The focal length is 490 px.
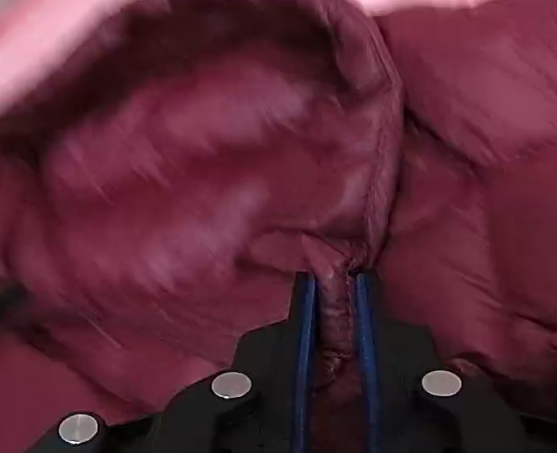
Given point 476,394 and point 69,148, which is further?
point 69,148

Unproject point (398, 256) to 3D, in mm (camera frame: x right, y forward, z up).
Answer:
(32, 130, -8)

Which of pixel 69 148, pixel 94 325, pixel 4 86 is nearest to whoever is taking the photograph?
pixel 94 325

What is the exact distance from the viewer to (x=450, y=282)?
4.71 inches

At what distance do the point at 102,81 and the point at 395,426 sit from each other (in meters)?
0.200

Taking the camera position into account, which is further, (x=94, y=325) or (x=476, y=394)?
(x=94, y=325)

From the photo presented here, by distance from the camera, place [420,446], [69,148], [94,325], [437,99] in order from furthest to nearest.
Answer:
[69,148] > [94,325] > [437,99] > [420,446]

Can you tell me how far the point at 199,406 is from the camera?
7.6cm

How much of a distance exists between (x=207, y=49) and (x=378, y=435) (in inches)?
6.56

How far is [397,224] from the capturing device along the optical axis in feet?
0.444

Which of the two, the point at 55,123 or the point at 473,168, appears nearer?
the point at 473,168

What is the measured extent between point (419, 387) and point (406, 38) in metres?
0.119

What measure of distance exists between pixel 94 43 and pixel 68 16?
0.194m

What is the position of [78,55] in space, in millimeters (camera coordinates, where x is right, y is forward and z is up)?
(-94, 207, 75)

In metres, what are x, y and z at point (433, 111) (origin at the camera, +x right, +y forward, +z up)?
(0.046, 0.141, 0.034)

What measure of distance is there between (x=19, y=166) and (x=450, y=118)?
0.215 m

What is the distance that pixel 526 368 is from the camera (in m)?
0.102

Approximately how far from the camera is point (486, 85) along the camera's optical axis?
133mm

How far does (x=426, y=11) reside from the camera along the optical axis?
15.8 centimetres

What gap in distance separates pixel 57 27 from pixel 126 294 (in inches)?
11.15

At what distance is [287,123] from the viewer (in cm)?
16.8

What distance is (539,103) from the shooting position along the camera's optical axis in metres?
0.124

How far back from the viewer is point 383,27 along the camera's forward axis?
0.527ft
